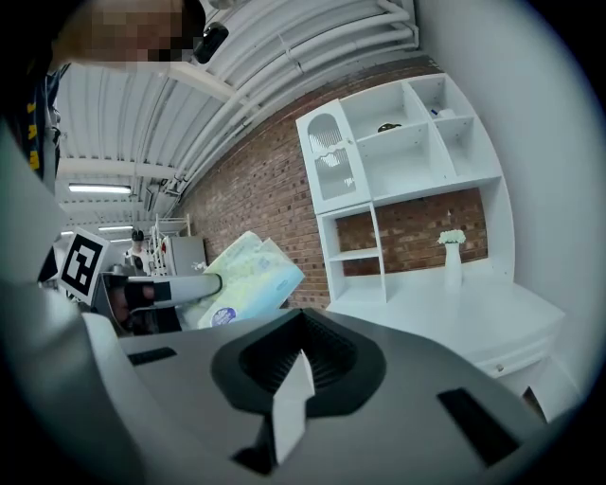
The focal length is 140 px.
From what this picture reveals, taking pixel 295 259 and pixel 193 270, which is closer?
pixel 295 259

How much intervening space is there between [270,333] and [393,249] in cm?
99.4

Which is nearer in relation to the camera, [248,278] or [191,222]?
[248,278]

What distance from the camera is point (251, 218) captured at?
1.474m

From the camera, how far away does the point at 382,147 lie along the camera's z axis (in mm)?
670

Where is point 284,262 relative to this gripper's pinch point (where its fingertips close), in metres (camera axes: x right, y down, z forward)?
(-0.017, -0.024, 0.062)

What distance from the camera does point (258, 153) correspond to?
4.496 ft

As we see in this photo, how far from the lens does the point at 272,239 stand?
1.347m

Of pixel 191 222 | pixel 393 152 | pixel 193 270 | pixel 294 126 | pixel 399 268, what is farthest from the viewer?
pixel 191 222

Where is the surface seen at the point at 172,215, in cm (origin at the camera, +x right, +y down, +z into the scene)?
(-368.8, -66.1, 313.6)

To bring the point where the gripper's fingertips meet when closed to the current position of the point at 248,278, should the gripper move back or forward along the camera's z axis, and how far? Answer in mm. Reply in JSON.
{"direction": "forward", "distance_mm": 54}

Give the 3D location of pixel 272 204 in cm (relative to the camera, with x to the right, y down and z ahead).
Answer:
(-30.6, -33.3, 131.9)

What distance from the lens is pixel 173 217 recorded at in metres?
3.135

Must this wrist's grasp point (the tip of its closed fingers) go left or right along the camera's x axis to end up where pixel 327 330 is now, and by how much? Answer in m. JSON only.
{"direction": "right", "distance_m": 0.021}

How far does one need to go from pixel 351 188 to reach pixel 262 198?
0.983 meters

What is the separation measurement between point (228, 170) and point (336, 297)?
1.935 m

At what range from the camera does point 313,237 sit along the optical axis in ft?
3.726

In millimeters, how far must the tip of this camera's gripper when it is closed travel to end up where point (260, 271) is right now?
73

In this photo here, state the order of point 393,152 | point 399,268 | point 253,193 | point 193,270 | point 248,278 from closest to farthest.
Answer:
1. point 248,278
2. point 393,152
3. point 399,268
4. point 253,193
5. point 193,270

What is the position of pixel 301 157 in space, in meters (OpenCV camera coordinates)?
(-0.024, -0.701, 1.131)

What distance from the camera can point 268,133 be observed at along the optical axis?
4.252 ft

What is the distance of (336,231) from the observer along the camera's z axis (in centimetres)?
103.7

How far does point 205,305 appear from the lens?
0.143 meters

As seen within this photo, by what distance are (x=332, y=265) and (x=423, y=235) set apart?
0.624 meters

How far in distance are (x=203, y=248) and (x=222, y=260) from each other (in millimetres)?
2364

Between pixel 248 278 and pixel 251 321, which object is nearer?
pixel 251 321

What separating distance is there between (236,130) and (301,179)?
1.083 meters
